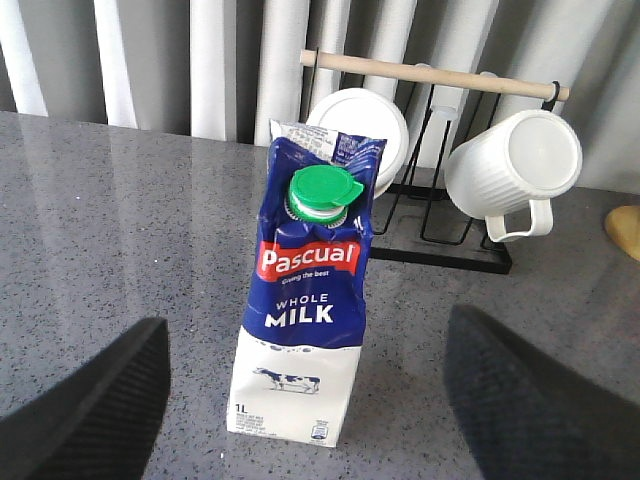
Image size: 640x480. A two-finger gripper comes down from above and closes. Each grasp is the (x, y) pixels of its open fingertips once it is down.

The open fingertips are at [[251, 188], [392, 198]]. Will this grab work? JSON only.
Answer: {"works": true}

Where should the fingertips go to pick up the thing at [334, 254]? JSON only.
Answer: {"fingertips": [[243, 204], [389, 219]]}

